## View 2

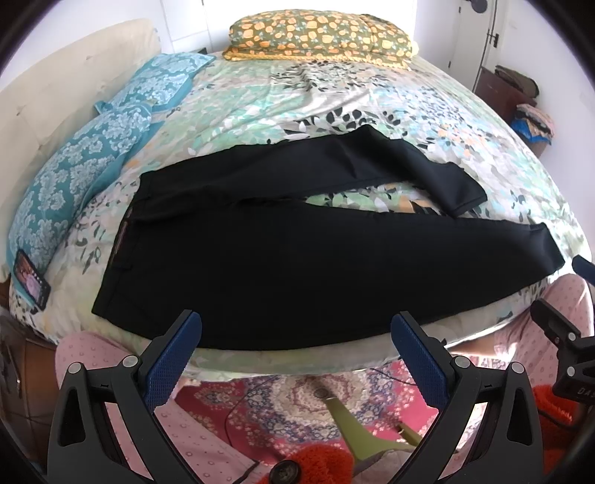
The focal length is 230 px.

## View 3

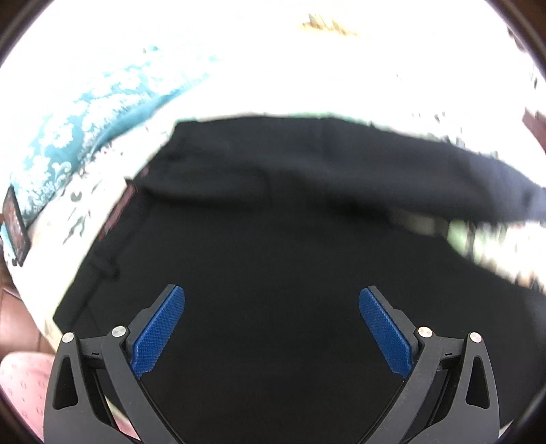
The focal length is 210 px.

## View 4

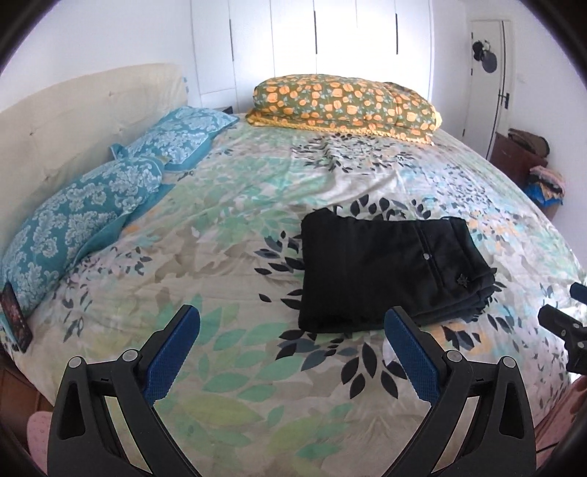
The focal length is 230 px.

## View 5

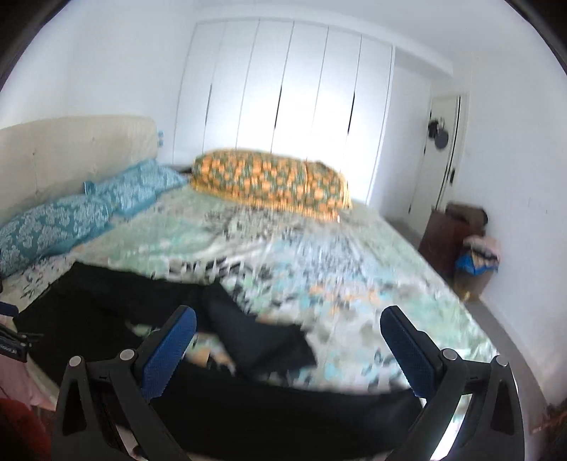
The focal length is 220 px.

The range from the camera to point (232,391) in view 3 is 10.5 cm.
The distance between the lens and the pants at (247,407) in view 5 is 27.1 cm.
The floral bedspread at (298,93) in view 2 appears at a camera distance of 63.5 cm.
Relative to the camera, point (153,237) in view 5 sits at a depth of 74.2 cm.
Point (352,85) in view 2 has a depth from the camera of 65.9 cm.
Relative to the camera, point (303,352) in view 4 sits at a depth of 26.5 cm.
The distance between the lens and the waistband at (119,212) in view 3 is 20.3 cm.
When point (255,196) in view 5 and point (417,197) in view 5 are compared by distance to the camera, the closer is point (255,196) in view 5.
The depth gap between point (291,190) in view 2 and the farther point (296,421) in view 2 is 15.9 cm.
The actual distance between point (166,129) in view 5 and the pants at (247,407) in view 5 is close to 264.1 cm.
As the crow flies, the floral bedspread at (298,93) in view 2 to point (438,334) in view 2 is 75.3 cm.
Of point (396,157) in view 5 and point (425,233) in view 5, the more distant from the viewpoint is point (396,157) in view 5.
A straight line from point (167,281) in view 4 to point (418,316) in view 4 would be 41.1 cm long.
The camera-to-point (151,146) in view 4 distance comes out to 75.0 cm.
